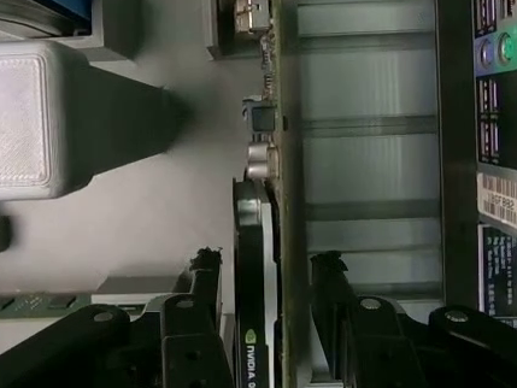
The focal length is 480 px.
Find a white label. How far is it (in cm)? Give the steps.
Location: (500, 197)
Opposite edges: (501, 177), (501, 222)
Size in the image = 222 - 177 = 45 px
True size ≈ 1.8 cm
Distance from the camera = focal length · true size / size in the image = 480 · 1.8 / 45 = 19.2 cm
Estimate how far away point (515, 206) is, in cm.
17.6
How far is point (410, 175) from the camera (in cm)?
22.3
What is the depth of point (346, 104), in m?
0.225
